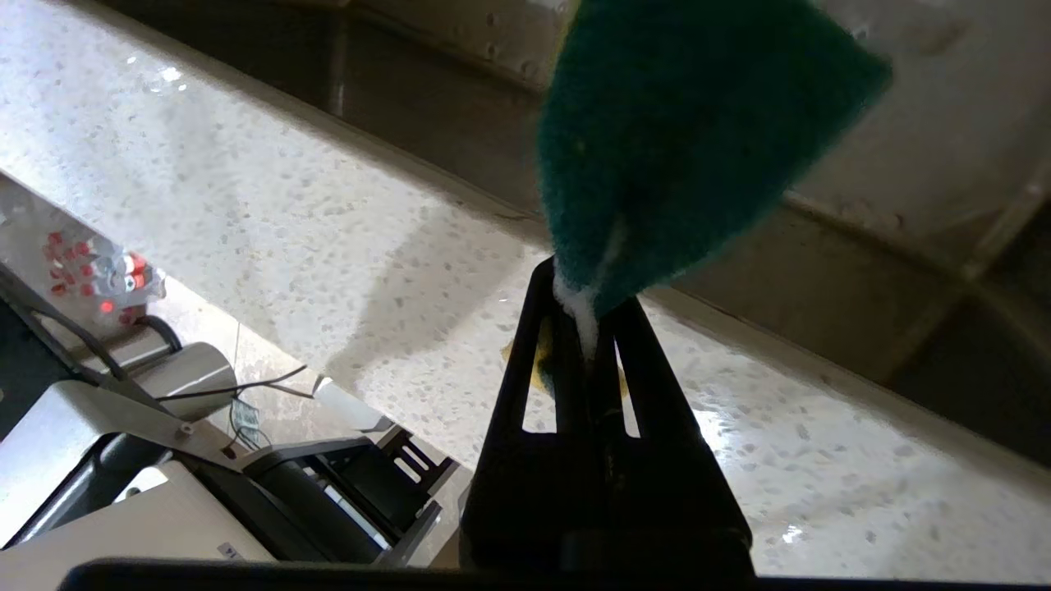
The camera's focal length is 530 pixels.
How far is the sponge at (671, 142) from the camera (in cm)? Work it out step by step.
Physical span ≈ 4.6 cm
Edge pixels: (567, 38), (752, 224)
Span in pixels = sqrt((752 - 567)^2 + (224 - 38)^2) = 262 px
Depth = focal length * physical span / span in pixels = 530 * 4.6 / 262 = 9.3 cm
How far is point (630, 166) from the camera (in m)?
0.092
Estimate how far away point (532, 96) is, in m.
0.375
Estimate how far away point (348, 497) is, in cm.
55.4
